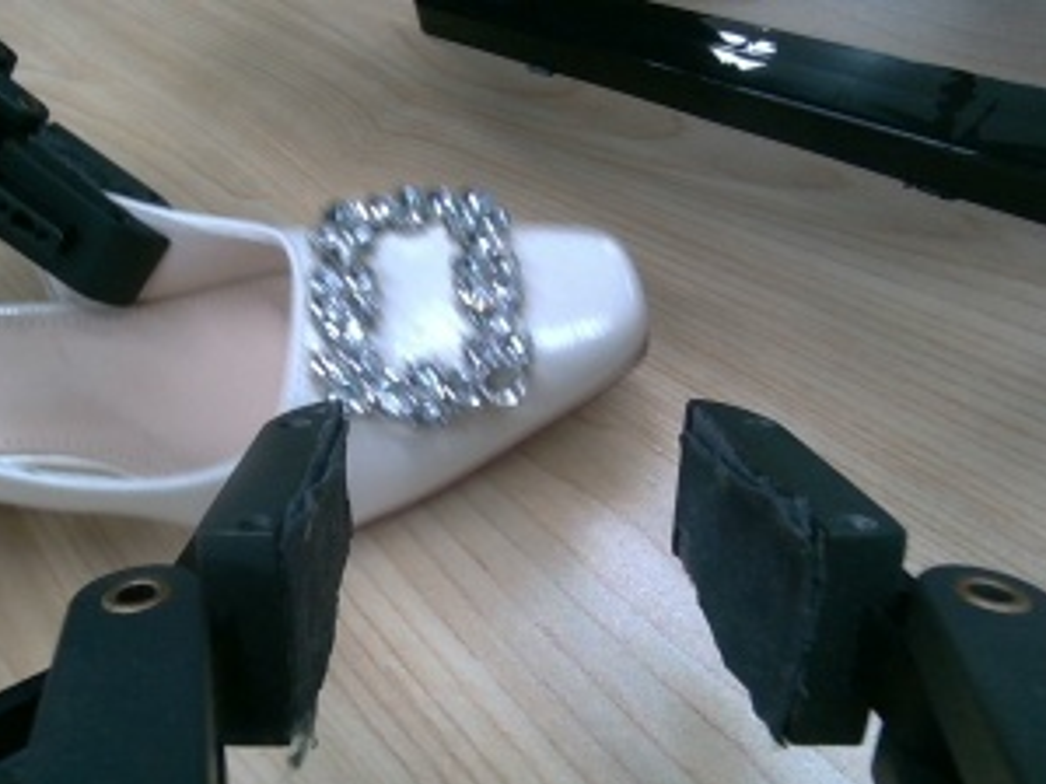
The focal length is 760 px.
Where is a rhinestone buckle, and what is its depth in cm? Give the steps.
Pixel: (421, 393)
Endpoints: (313, 311), (523, 300)
Span in pixels = √((523 - 313)² + (311 - 300)²) = 210 px
Physical span ≈ 4.2 cm
Depth = focal length · physical span / span in pixels = 760 · 4.2 / 210 = 15.2 cm
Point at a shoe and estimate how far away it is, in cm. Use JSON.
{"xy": [432, 313], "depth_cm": 15.5}
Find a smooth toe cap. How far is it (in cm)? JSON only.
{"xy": [585, 299], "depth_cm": 15.8}
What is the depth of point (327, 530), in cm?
8.4
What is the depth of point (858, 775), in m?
0.128
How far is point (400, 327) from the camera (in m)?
0.154
